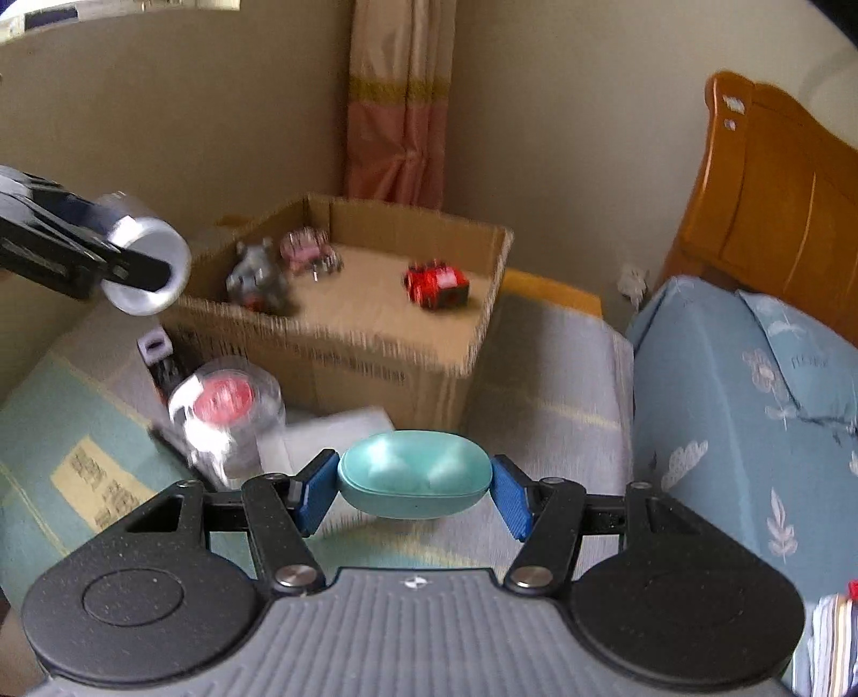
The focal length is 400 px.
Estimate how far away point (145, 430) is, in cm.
26.1
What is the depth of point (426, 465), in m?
0.116
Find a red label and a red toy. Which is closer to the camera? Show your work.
Red label: at (224, 400), depth ≈ 24.6 cm
Red toy: at (436, 284), depth ≈ 36.4 cm
Depths: 24.6 < 36.4
Answer: red label
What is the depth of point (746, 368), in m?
0.595
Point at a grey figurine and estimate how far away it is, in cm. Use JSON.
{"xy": [257, 286], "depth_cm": 32.6}
